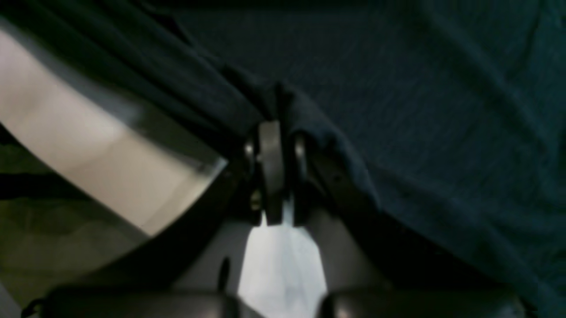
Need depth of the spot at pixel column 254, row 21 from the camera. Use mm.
approx. 165 millimeters
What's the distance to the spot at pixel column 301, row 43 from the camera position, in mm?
approx. 166 millimeters
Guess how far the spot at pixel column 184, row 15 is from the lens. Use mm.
approx. 166 millimeters
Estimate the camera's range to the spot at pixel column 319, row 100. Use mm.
approx. 163 millimeters
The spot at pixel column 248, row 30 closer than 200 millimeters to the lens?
yes
